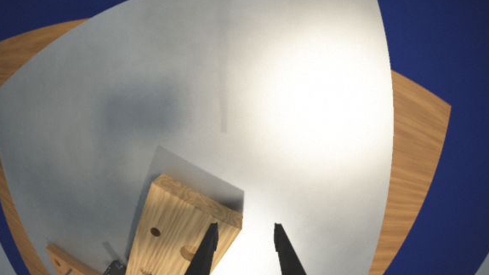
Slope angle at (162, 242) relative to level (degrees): 0
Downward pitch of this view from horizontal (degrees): 80
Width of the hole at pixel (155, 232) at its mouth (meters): 0.011
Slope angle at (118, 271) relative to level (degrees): 90
